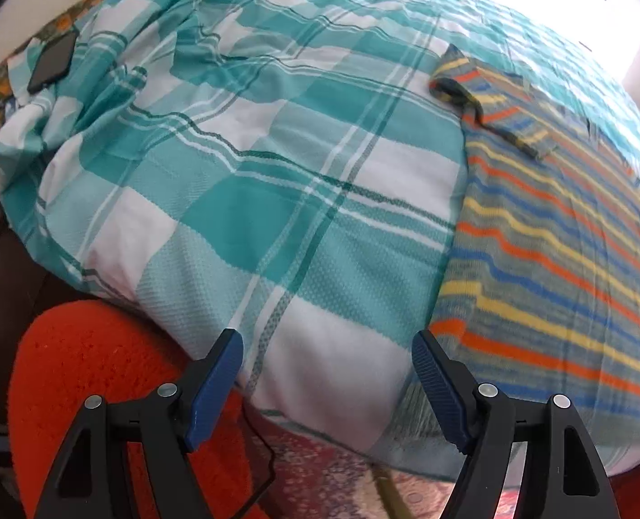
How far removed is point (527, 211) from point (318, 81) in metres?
0.25

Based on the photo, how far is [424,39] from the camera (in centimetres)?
33.5

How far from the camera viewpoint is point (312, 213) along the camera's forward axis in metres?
0.18

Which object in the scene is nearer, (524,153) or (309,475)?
(524,153)

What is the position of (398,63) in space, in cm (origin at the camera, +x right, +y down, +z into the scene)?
(10.2, -25.8, 29.0)

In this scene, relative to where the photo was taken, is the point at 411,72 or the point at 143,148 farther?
the point at 411,72

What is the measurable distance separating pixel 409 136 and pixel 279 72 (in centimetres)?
18.1

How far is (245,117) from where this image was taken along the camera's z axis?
0.24m

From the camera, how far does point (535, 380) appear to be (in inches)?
5.08

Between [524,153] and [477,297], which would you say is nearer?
[477,297]

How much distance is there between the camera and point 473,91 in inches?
10.45

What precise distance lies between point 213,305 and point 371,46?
390 mm

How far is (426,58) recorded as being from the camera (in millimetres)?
304

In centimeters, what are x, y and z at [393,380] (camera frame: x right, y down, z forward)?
(3.8, 6.3, 13.1)

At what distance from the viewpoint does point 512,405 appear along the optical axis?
0.192ft

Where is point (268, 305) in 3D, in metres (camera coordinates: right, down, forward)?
(-0.028, 0.024, 0.146)

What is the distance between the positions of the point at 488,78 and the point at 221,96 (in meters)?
0.38

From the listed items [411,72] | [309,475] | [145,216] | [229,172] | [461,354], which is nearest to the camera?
[461,354]

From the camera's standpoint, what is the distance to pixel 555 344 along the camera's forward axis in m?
0.14

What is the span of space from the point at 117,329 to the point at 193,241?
0.261 ft

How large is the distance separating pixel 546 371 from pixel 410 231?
0.464 feet

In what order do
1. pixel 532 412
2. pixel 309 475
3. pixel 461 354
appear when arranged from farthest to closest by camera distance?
pixel 309 475 → pixel 461 354 → pixel 532 412

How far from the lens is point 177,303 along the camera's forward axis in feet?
0.47
